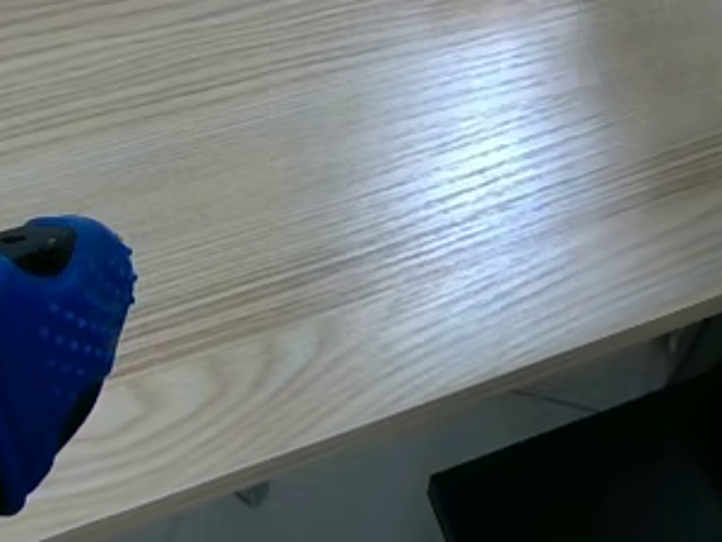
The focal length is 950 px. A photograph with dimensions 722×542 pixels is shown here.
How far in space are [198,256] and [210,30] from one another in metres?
0.092

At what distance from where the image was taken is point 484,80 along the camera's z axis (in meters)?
0.324

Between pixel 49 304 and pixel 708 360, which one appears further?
pixel 708 360

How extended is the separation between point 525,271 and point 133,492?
0.128 metres

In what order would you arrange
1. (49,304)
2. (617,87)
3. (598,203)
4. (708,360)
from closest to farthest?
1. (49,304)
2. (598,203)
3. (617,87)
4. (708,360)

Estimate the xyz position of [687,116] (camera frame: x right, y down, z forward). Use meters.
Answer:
(0.112, -0.053, 0.317)

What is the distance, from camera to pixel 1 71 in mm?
324

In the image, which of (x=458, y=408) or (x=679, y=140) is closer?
(x=458, y=408)

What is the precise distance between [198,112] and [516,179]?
107 mm

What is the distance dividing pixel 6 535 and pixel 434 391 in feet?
0.382

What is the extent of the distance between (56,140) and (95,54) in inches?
1.48

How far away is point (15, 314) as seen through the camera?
0.094 m

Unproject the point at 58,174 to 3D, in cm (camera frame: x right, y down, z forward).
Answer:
(-9.4, -3.1, 30.4)

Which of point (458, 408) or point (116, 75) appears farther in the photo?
point (116, 75)

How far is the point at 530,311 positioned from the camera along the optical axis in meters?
0.281

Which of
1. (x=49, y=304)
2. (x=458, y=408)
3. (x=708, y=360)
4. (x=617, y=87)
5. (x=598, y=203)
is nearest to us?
(x=49, y=304)

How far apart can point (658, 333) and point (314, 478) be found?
2.315ft

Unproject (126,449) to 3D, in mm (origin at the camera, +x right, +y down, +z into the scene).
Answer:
(-62, 47, 261)

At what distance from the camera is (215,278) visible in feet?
0.939

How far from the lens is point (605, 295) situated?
0.284 m

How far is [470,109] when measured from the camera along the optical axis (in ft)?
1.041

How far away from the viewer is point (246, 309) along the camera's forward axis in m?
0.281

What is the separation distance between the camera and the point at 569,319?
280 mm
